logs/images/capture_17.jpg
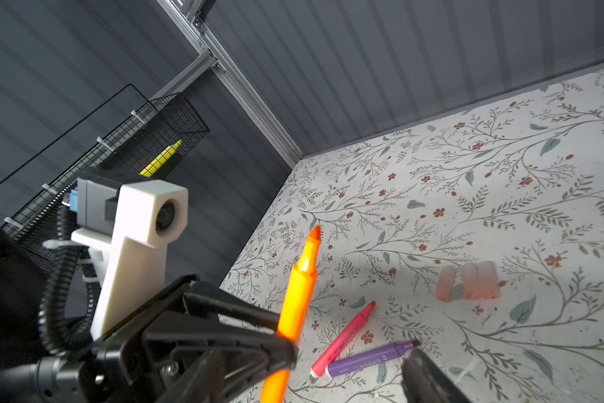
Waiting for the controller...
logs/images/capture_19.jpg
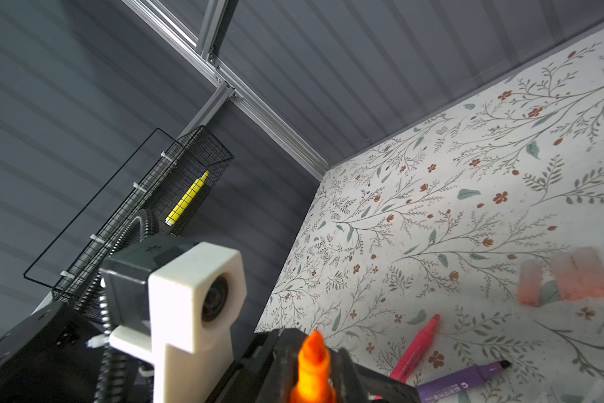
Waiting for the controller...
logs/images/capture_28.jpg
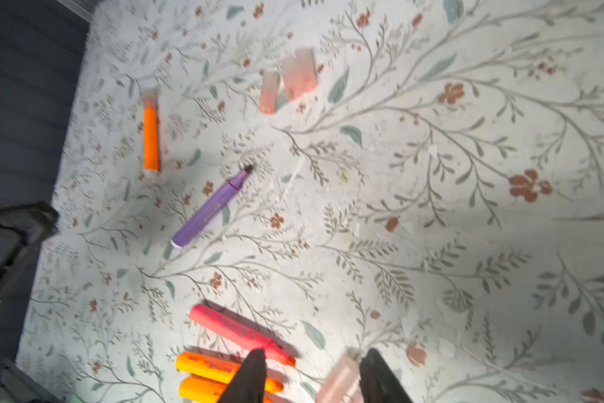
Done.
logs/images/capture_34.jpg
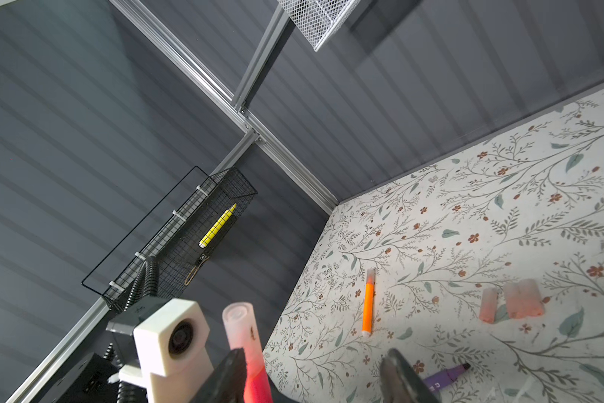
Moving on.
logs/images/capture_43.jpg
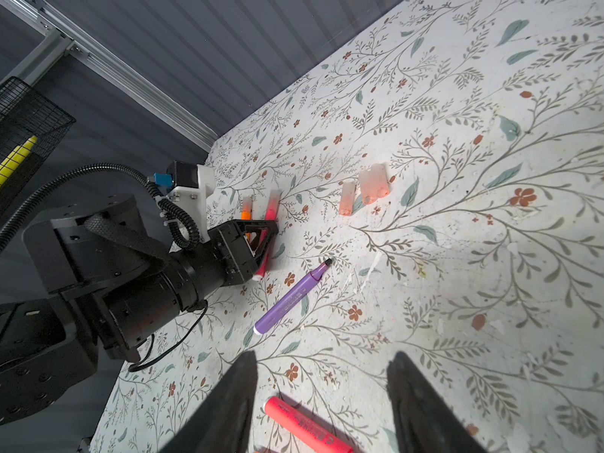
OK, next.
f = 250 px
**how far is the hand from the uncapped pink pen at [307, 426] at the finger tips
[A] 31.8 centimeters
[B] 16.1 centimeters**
[B] 16.1 centimeters

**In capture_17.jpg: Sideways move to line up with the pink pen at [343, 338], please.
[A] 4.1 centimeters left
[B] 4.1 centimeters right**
[B] 4.1 centimeters right

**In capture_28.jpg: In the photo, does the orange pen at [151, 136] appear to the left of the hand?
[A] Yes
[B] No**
[A] Yes

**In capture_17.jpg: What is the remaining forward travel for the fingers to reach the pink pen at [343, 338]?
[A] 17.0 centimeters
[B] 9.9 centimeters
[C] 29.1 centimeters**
[A] 17.0 centimeters

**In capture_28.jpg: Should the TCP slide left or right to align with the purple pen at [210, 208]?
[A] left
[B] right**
[A] left

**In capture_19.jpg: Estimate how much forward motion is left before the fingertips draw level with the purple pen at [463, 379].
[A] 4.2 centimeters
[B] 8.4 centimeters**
[B] 8.4 centimeters

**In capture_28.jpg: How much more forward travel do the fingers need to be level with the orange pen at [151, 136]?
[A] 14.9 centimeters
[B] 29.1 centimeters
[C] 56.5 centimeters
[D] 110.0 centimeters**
[B] 29.1 centimeters

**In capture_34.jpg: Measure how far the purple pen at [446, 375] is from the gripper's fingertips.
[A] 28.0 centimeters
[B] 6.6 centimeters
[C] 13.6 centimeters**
[A] 28.0 centimeters

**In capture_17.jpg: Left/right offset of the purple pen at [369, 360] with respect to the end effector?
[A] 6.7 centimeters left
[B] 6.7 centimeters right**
[B] 6.7 centimeters right

